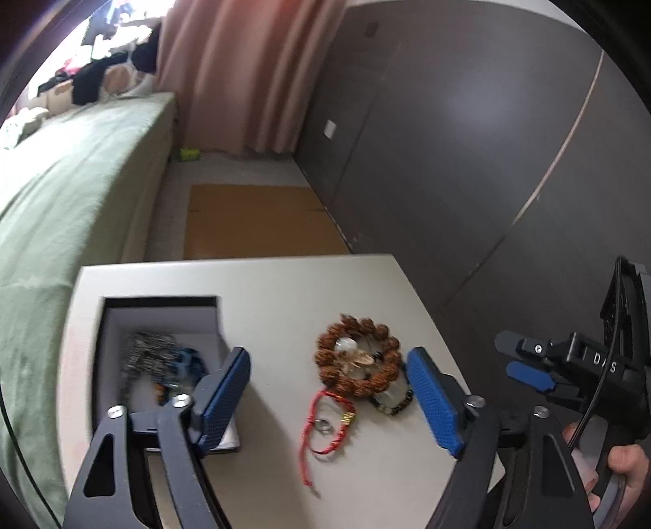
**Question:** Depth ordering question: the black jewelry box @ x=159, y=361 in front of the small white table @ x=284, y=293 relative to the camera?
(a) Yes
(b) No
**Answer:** a

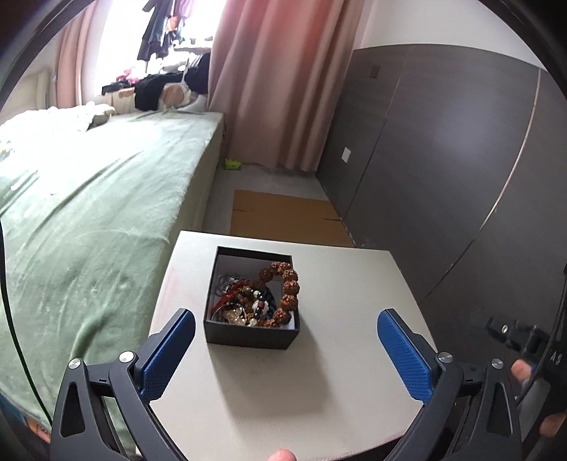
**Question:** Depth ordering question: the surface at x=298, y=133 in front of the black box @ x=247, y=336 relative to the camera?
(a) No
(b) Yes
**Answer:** a

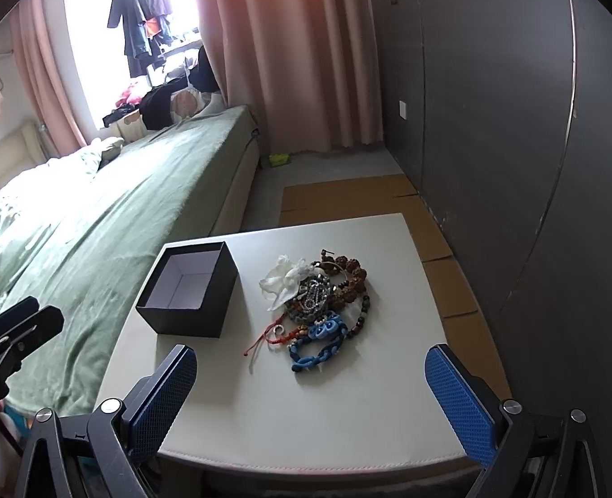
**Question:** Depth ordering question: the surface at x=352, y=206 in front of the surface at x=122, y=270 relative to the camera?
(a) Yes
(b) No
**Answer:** b

